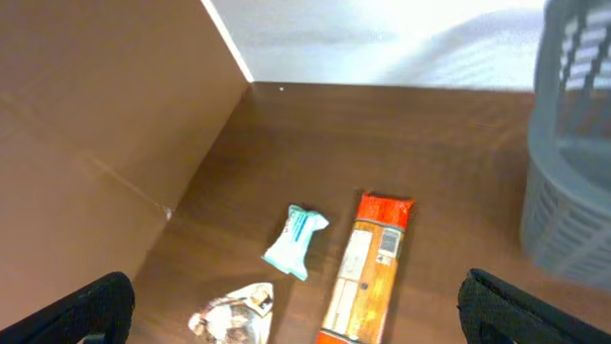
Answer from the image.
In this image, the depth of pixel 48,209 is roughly 49.4 cm.
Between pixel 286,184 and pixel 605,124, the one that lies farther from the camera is pixel 286,184.
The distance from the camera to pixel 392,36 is 62.4 cm.
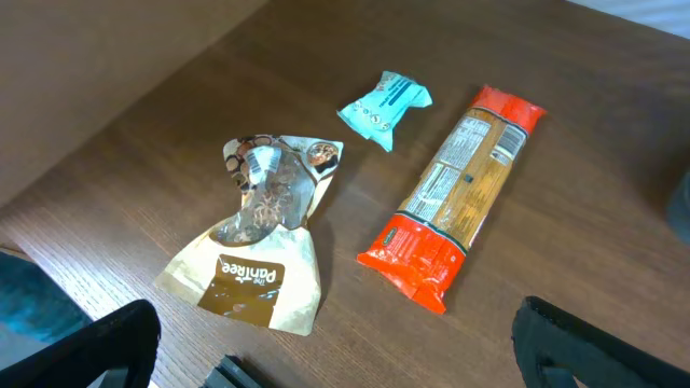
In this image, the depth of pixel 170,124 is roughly 48.1 cm.
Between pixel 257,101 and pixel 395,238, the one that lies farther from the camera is pixel 257,101.
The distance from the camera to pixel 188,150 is 45.9 cm.
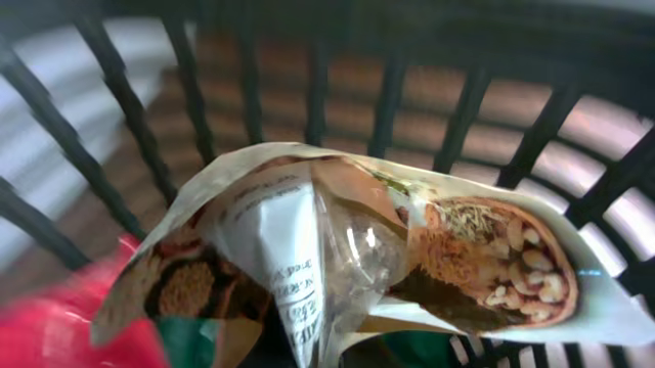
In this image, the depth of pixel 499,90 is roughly 14.0 cm.
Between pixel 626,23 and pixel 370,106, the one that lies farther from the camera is pixel 370,106.
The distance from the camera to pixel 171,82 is 16.9 cm.
